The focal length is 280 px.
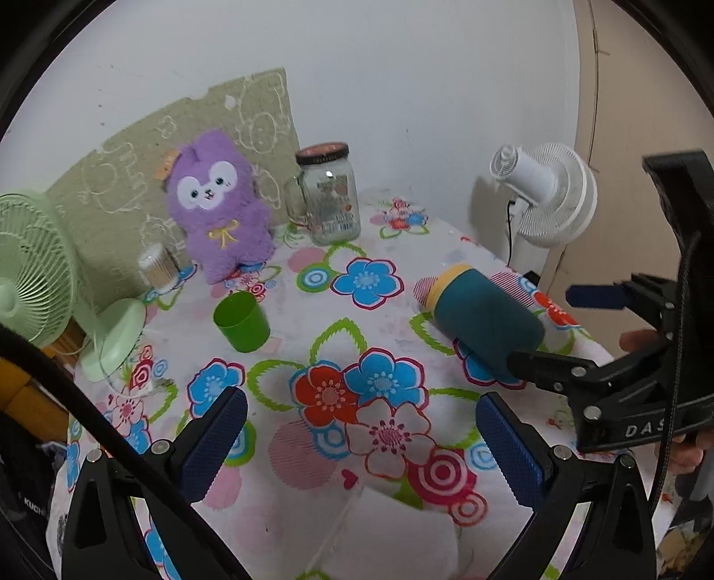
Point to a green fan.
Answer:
(36, 267)

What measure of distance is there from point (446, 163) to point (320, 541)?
2.350 feet

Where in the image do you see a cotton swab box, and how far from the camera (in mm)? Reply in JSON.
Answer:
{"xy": [156, 267], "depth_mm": 355}

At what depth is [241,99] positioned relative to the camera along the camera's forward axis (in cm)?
30.6

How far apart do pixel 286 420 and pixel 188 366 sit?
15.1 cm

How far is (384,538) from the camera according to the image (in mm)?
106

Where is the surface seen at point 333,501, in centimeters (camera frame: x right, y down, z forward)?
(-2.0, 14.7, 17.3)

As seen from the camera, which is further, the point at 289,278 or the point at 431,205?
the point at 431,205

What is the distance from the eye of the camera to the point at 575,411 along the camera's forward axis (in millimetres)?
80

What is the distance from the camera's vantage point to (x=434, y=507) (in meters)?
0.161

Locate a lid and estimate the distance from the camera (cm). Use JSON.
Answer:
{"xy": [323, 154], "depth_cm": 30.3}

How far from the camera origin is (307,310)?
317mm

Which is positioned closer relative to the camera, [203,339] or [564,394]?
[564,394]

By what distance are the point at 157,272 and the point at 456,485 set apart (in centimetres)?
49.2

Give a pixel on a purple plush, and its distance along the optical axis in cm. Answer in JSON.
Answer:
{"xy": [218, 200], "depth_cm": 31.9}

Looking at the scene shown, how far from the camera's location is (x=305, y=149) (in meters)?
0.335

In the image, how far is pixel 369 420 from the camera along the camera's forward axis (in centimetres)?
21.9

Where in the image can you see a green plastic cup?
(241, 321)

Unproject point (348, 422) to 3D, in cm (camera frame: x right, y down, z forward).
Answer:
(-0.9, 9.5, 22.0)

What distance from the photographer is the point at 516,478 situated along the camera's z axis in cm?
6.7

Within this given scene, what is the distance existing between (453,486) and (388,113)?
0.584 metres

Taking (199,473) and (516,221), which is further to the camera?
(516,221)

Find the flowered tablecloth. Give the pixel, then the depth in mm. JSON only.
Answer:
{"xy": [313, 277], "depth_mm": 358}
